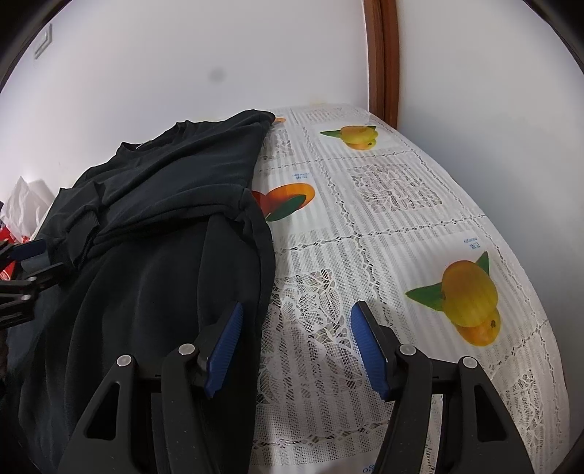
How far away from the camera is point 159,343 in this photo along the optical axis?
0.100 meters

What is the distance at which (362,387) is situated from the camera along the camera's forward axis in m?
0.095

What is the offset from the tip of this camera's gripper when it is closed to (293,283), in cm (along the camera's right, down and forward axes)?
(-0.4, -1.5, 1.1)

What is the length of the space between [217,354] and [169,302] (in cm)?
6.8

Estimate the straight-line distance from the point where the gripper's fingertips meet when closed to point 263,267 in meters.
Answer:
0.035

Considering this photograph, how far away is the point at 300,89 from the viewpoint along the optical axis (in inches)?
16.23

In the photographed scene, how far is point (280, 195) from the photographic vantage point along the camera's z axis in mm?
201

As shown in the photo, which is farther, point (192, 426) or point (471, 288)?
point (471, 288)

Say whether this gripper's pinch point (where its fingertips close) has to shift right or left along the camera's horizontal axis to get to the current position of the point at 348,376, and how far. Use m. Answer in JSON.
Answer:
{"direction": "right", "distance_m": 0.024}

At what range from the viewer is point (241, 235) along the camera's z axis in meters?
0.153

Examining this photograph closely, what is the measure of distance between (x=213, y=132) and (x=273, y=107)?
21.0 centimetres

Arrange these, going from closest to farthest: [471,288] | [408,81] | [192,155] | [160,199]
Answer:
[471,288]
[160,199]
[192,155]
[408,81]

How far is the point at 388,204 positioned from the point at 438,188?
7.2 centimetres

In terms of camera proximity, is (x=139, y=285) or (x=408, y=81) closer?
(x=139, y=285)

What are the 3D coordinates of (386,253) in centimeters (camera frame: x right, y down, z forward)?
(6.1, 0.4, 14.9)

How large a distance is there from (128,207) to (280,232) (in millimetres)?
174

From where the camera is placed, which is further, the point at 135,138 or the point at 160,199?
the point at 135,138

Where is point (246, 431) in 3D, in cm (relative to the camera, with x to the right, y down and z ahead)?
(-2.5, 8.8, 7.9)

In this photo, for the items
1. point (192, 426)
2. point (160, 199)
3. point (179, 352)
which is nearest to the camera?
point (192, 426)

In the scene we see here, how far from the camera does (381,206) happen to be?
18.1cm

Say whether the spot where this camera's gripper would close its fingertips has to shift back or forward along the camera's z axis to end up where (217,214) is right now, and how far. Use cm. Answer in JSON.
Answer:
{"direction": "forward", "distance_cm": 3.4}

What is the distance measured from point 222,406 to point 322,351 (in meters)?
0.059

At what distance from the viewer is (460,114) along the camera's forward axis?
274 mm

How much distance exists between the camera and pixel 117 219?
6.74 inches

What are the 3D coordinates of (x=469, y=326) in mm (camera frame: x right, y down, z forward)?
(108, 49, 105)

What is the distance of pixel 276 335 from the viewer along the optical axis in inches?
4.66
